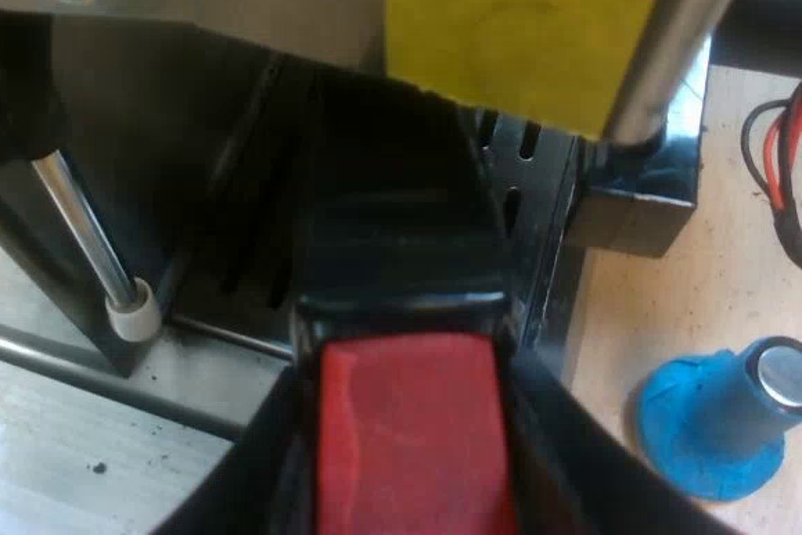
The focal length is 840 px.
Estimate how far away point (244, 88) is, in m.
0.290
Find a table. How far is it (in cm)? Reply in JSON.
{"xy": [657, 312], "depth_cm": 32.7}
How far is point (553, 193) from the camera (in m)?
0.286
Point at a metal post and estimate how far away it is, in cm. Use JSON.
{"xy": [90, 227], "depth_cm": 19.2}
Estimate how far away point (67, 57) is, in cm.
17.6
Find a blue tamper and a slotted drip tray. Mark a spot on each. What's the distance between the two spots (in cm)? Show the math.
Blue tamper: at (719, 419), depth: about 26.5 cm
Slotted drip tray: at (528, 169), depth: about 29.0 cm
Difference across the image: about 9.7 cm
Depth difference = 29.0 - 26.5 = 2.5 cm
Straight-line distance = sqrt(difference across the image^2 + depth difference^2) = sqrt(9.7^2 + 2.5^2) = 10.0 cm
